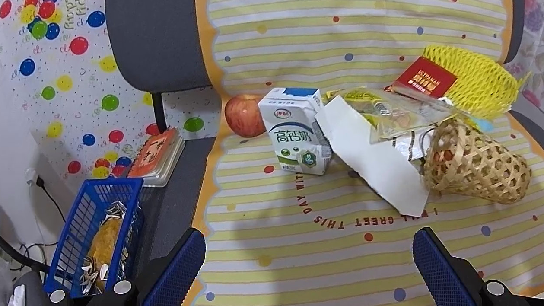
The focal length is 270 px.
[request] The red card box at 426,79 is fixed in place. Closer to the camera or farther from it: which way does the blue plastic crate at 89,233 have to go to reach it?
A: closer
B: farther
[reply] B
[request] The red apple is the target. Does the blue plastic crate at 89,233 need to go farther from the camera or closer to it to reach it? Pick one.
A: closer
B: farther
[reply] B
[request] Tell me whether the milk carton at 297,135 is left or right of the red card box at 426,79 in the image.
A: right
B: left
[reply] B
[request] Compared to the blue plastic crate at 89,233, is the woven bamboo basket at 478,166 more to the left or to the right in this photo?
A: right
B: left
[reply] A
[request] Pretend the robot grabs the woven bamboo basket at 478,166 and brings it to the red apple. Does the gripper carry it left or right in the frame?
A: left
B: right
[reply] A
